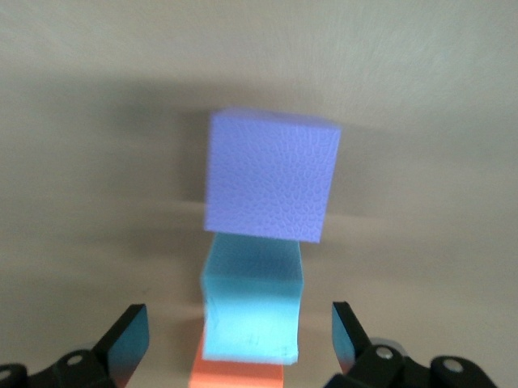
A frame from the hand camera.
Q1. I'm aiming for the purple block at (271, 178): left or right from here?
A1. right

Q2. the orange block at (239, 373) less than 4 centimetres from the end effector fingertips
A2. No.

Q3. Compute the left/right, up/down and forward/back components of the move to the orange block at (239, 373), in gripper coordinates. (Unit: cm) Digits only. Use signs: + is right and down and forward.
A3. [-0.3, 6.6, 4.0]

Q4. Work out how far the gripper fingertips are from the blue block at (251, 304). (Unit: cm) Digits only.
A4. 1.4

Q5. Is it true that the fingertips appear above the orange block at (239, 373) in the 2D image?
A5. Yes.

